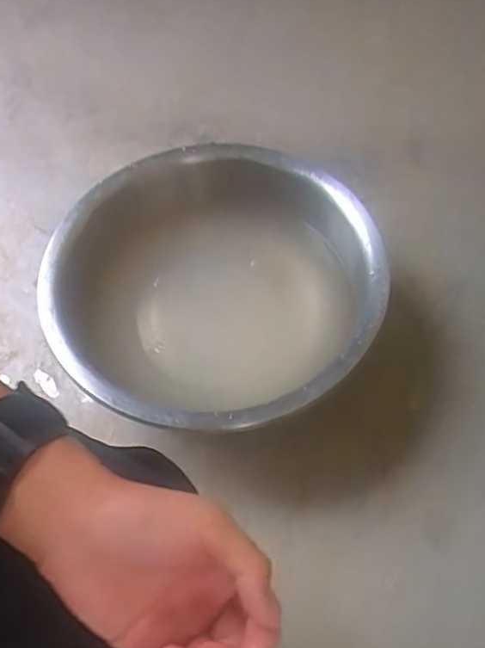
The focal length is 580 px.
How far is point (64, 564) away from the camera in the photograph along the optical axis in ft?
0.89

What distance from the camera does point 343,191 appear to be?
650mm

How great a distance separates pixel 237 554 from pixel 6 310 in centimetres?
55.5

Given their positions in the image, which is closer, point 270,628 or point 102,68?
point 270,628

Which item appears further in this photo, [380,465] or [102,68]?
[102,68]

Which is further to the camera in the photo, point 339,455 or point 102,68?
point 102,68

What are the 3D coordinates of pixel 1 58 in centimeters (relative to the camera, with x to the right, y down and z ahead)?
(-38.9, -42.9, 93.2)

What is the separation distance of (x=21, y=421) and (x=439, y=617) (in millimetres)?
447

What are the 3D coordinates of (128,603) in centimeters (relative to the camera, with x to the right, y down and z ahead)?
(-5.5, 13.4, 27.9)

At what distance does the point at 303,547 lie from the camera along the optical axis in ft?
1.85

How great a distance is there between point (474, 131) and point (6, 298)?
0.90 m

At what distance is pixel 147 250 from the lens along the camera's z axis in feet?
2.27

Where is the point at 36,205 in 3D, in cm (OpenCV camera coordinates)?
(-28.1, -16.2, 79.0)

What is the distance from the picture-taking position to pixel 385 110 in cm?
104.4

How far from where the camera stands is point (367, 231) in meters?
0.63

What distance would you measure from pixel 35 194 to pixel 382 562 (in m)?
0.63

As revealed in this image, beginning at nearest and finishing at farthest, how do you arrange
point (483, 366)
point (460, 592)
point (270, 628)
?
point (270, 628) < point (460, 592) < point (483, 366)

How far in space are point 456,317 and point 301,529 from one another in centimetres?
30.4

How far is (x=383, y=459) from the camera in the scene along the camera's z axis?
23.66 inches

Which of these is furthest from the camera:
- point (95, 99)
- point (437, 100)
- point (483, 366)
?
point (437, 100)

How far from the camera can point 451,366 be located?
66.3 cm

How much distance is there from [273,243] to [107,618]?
0.47m

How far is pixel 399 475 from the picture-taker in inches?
23.65
